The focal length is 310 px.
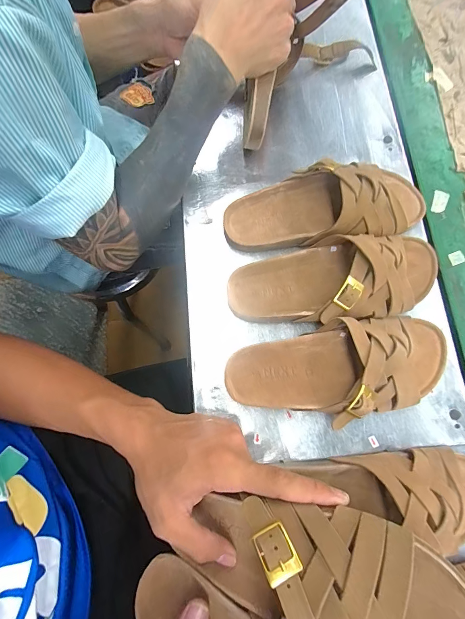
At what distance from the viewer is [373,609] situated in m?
0.182

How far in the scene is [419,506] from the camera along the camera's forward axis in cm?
26.9

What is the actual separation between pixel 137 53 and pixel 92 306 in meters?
0.873

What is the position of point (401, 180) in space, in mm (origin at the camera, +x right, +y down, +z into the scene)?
(213, -163, 393)

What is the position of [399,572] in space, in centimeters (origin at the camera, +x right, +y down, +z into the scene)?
(10.1, 15.9, 18.8)

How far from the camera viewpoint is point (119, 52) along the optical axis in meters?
0.435

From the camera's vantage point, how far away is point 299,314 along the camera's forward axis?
1.103 ft

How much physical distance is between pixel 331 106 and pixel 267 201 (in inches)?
7.28

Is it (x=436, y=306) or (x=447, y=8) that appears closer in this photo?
(x=436, y=306)

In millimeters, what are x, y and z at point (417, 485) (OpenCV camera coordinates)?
(166, 158, 278)

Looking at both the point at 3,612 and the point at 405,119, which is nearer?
the point at 3,612

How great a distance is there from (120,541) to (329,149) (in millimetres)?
569

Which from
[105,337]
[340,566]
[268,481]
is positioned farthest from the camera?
[105,337]

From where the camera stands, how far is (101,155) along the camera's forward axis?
0.293 meters

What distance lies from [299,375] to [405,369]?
10.4 centimetres

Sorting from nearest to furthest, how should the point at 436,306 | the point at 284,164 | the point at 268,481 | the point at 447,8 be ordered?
the point at 268,481 → the point at 436,306 → the point at 284,164 → the point at 447,8

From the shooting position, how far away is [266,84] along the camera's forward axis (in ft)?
1.156

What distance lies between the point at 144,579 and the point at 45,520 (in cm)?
12.4

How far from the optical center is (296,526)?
0.713ft

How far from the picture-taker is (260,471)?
0.790ft

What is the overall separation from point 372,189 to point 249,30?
200mm

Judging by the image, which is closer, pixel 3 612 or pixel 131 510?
pixel 3 612

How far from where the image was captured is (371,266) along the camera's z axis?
31.5 cm
